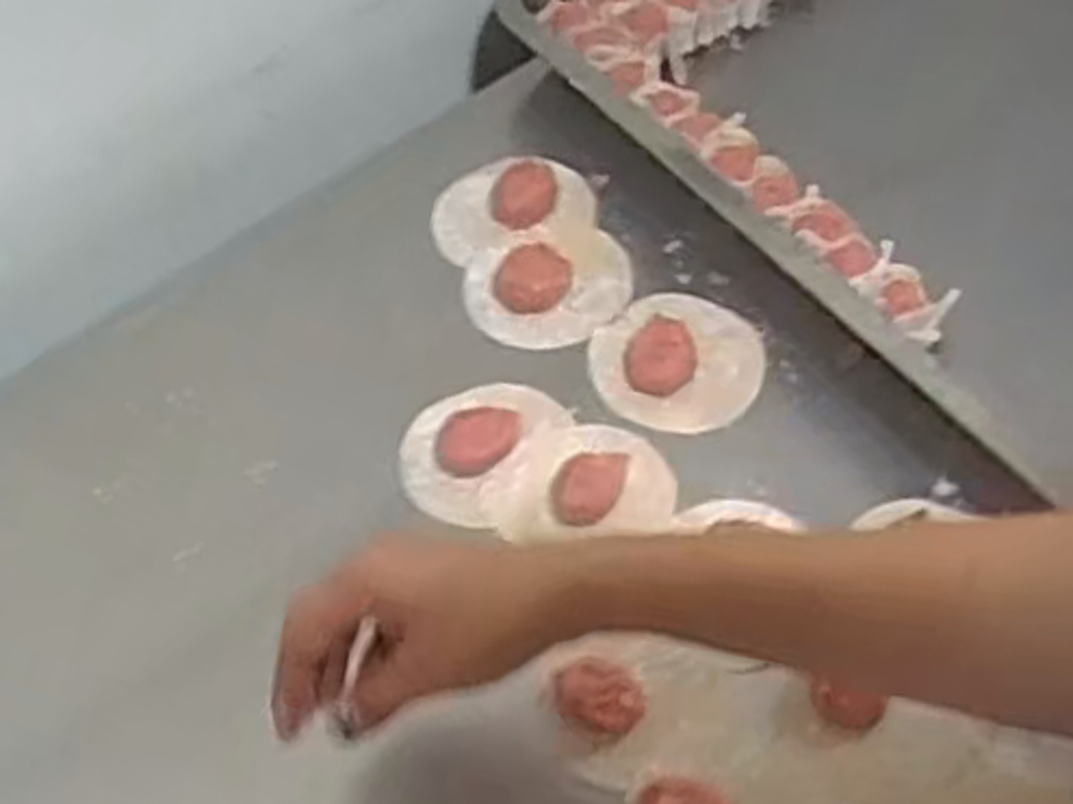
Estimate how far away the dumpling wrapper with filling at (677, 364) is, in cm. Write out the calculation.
Endpoints: (586, 364), (767, 364)
Physical size ≈ 9.1 cm
Size in pixels = 767 - 586 = 181 px
Focal length ≈ 1340 px
Distance from the camera = focal length × physical size / size in pixels = 1340 × 9.1 / 181 = 67.4 cm
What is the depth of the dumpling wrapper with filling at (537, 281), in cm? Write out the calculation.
Endpoints: (461, 288), (634, 288)
Physical size ≈ 9.1 cm
Size in pixels = 634 - 461 = 173 px
Distance from the camera = focal length × physical size / size in pixels = 1340 × 9.1 / 173 = 70.5 cm
